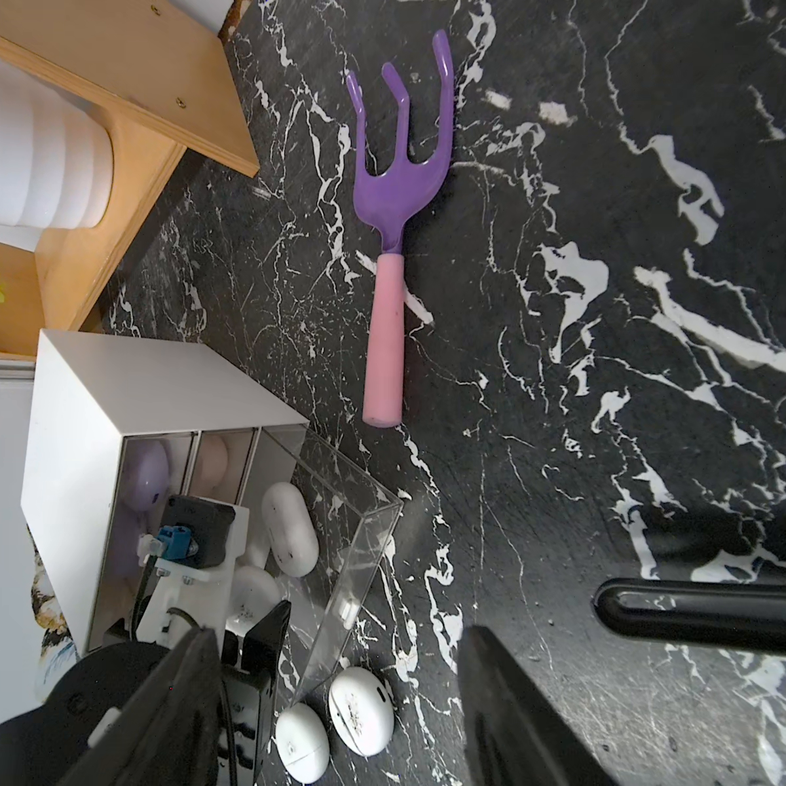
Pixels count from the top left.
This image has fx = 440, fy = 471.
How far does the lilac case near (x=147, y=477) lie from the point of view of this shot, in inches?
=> Somewhere near 11.1 in.
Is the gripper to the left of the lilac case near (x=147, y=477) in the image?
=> no
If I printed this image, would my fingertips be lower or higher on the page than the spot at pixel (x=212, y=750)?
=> In the image, the fingertips appear higher than the spot at pixel (x=212, y=750).
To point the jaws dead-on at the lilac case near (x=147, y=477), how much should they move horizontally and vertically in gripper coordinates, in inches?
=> Shift 4.9 in to the left and 3.2 in down.
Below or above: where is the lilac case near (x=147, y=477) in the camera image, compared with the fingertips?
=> The lilac case near (x=147, y=477) appears above the fingertips in the camera image.
